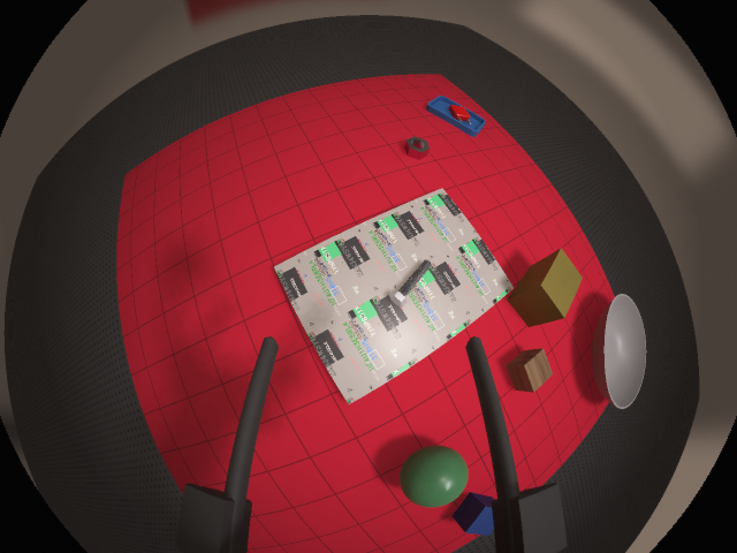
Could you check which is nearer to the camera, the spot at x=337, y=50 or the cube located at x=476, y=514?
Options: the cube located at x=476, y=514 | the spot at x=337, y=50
the cube located at x=476, y=514

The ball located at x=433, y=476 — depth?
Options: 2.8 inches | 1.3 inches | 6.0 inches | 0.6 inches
6.0 inches

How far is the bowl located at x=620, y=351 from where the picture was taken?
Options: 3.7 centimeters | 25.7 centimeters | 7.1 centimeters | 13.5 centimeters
25.7 centimeters

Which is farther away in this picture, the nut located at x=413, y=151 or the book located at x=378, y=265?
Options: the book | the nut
the nut

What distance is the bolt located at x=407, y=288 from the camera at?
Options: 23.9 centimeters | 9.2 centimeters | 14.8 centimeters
23.9 centimeters

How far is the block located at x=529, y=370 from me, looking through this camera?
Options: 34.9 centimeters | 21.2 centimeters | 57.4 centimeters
21.2 centimeters

